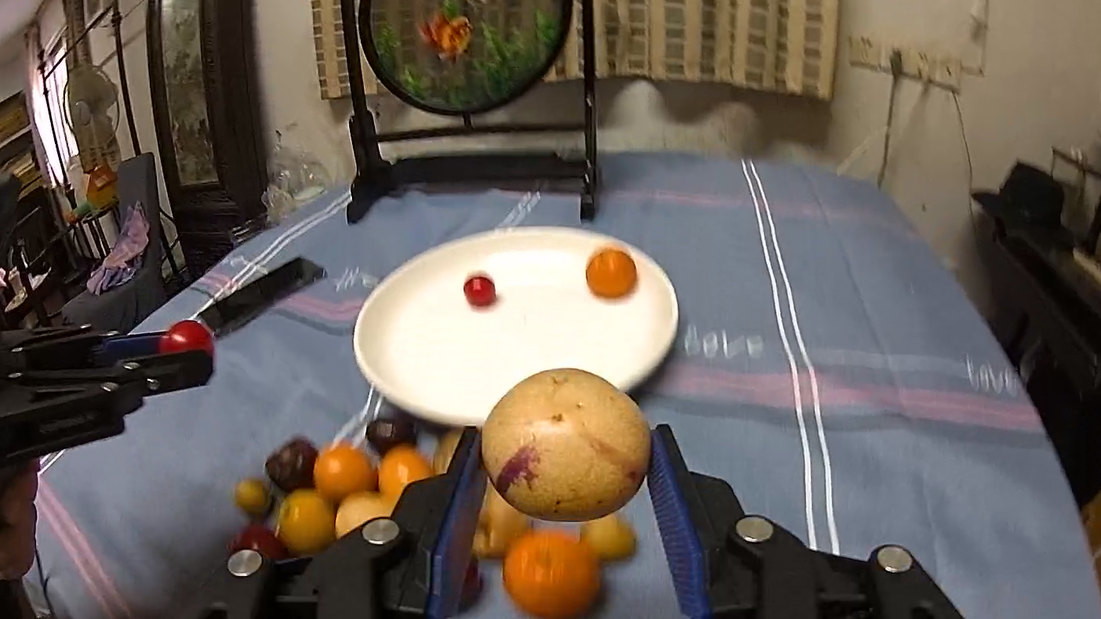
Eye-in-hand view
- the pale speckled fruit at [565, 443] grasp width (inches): 1.5
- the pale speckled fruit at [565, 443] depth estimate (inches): 4.0
